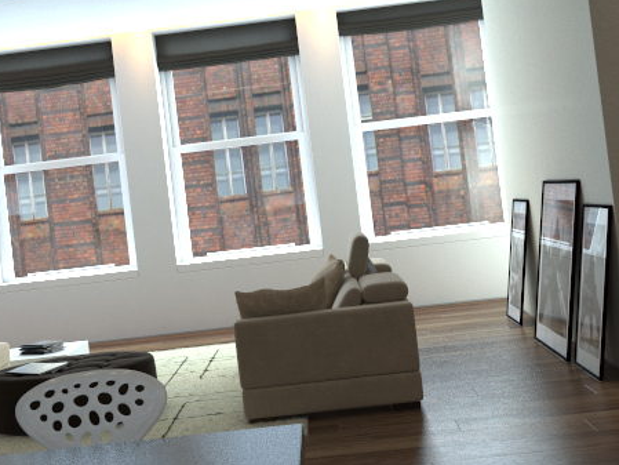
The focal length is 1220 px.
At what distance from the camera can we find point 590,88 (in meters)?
7.20

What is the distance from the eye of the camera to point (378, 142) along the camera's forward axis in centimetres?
1233

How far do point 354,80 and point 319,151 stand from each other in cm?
88

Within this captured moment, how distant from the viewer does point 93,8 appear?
33.4 ft

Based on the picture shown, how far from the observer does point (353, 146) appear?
12.3 m

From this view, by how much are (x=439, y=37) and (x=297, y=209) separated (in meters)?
2.24

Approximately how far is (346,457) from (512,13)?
4.77 m

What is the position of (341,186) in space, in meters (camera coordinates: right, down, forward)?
(0.31, -0.45, 12.01)

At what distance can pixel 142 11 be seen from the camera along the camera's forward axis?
35.0 feet

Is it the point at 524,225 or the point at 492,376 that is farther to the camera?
the point at 524,225

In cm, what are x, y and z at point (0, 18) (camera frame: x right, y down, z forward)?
(-260, -180, 1009)

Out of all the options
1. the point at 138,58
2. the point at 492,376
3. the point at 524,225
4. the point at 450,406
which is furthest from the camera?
the point at 138,58

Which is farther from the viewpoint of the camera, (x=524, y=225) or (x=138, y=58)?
(x=138, y=58)

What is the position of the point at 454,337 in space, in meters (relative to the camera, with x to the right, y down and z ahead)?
(1.12, 0.81, 9.63)

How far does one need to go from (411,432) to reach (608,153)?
2010mm

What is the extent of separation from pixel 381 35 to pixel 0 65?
3890 millimetres

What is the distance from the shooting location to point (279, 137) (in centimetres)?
1233

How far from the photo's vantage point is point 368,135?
1232cm

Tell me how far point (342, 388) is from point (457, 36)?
631cm

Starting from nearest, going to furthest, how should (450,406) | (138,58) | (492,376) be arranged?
(450,406) → (492,376) → (138,58)

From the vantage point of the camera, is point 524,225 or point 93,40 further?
point 93,40

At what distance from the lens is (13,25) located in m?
10.5

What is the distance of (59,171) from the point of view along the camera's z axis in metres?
12.4
